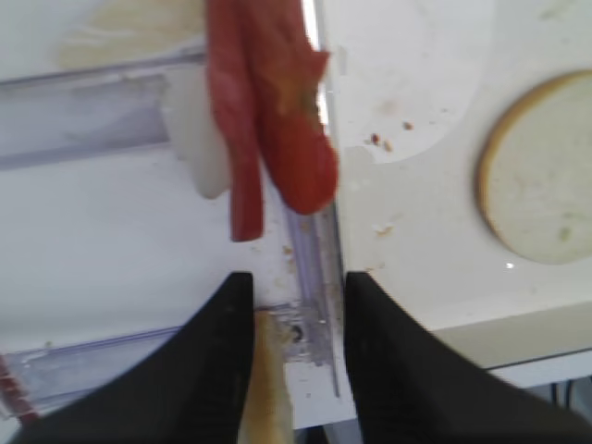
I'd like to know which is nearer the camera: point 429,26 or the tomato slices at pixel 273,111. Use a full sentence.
From the camera's viewpoint, the closer of point 429,26 and the tomato slices at pixel 273,111 is the tomato slices at pixel 273,111.
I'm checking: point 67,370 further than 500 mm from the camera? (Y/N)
N.
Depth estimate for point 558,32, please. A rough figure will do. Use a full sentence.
The camera sees point 558,32 at a depth of 19 cm.
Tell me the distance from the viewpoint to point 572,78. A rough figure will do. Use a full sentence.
Point 572,78 sits 20 cm from the camera.
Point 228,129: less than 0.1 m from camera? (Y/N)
N.
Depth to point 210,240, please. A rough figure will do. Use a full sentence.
The distance between the lens and point 210,240 is 22 cm.
